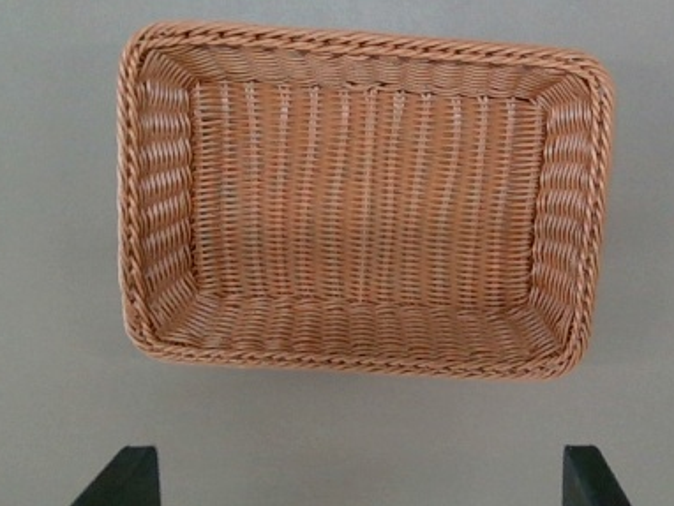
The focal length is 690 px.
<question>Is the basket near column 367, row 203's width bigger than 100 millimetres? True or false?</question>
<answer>True</answer>
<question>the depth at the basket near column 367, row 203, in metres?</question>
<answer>Around 0.541 metres</answer>
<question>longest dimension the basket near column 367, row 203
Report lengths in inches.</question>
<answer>Around 13.4 inches</answer>
